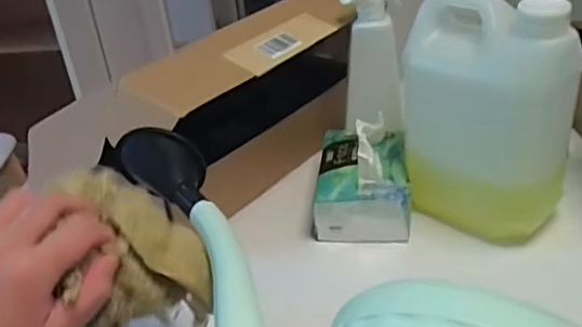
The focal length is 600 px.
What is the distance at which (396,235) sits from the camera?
628 millimetres

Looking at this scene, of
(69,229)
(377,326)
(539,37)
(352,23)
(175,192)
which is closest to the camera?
(377,326)

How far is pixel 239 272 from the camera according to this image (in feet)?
1.296

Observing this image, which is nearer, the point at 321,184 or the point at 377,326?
the point at 377,326

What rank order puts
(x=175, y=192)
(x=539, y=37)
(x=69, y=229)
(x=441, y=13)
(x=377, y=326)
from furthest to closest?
(x=441, y=13) → (x=539, y=37) → (x=175, y=192) → (x=69, y=229) → (x=377, y=326)

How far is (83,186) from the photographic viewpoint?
1.424 feet

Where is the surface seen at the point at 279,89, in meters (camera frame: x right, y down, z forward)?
(-0.018, -0.115, 0.934)

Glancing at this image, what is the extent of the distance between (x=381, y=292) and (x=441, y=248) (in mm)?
284

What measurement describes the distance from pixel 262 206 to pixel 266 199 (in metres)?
0.014

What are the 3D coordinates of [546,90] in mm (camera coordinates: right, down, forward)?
(228, -65, 534)

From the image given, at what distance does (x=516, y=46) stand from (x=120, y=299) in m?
0.391

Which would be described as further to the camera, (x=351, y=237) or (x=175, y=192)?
(x=351, y=237)

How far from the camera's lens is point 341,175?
639 millimetres

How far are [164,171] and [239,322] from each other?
0.145 m

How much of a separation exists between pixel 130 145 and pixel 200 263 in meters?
0.119

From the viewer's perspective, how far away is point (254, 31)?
65.5 centimetres

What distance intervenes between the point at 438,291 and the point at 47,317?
239mm

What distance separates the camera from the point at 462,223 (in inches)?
24.58

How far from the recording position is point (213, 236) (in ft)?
1.378

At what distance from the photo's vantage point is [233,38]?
25.22 inches

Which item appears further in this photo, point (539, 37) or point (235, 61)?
point (235, 61)

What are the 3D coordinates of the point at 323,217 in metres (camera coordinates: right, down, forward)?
(0.035, 0.057, 0.636)

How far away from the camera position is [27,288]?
13.88 inches
